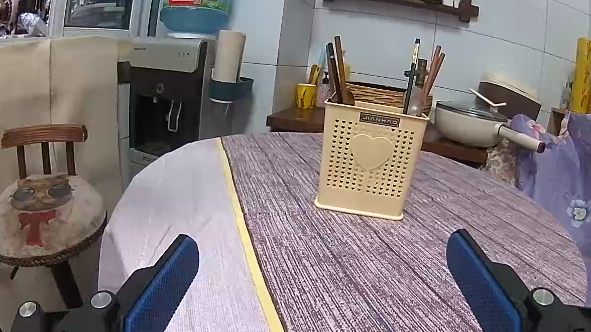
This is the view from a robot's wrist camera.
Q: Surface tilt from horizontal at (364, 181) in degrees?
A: 88
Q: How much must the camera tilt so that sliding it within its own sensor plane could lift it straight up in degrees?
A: 20
